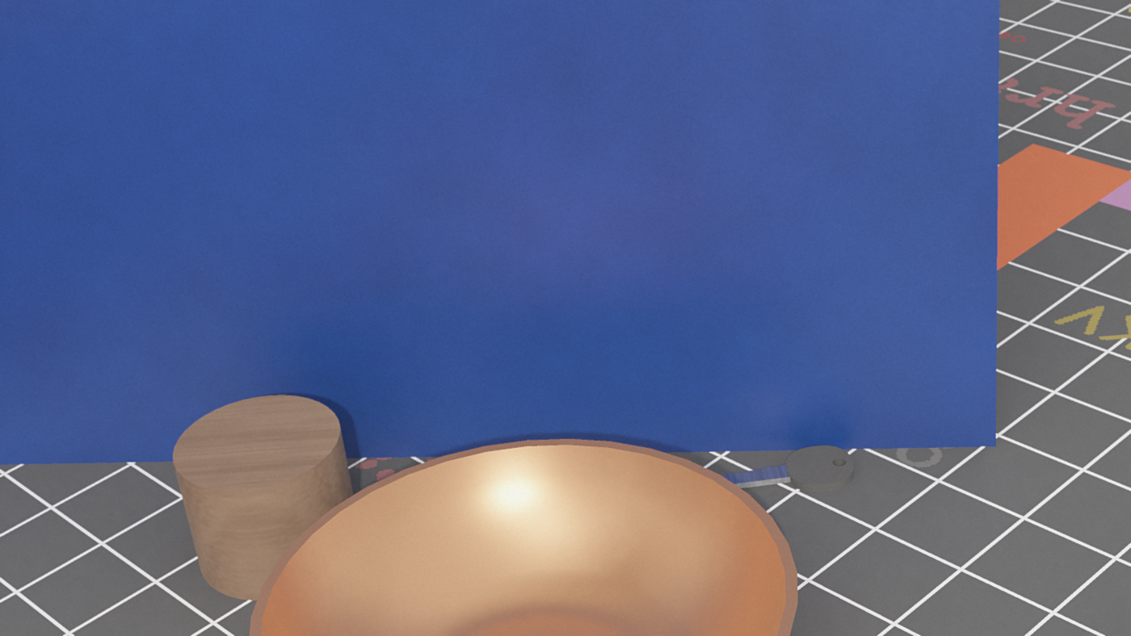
**Question:** what is distance of the cylinder at (258,484) to the camera
No need to be exact. Answer in a sentence.
**Answer:** In camera coordinates, the cylinder at (258,484) has a depth of 21 in.

**Question:** From the camera, how far is the key at (804,470)? No need to be exact. Answer in a sentence.
**Answer:** The distance between the lens and the key at (804,470) is 23 in.

**Question:** If you stretched a string from the cylinder at (258,484) straight to the key at (804,470), how long would it be? No need to be exact. Answer in a sentence.
**Answer:** In the real scene, the cylinder at (258,484) and the key at (804,470) are separated by 6 in, point to point.

**Question:** How far does the camera sit from the spot at pixel (554,347)? No need to be exact. Answer in a sentence.
**Answer:** The spot at pixel (554,347) lies at roughly 23 in from the camera.

**Question:** please estimate depth for the spot at pixel (623,105)
No need to be exact. Answer in a sentence.
**Answer:** The range from the camera to the spot at pixel (623,105) is 21 in.

**Question:** what is distance of the spot at pixel (38,297) to the camera
No need to be exact. Tell me briefly.
**Answer:** The depth of the spot at pixel (38,297) is 23 in.

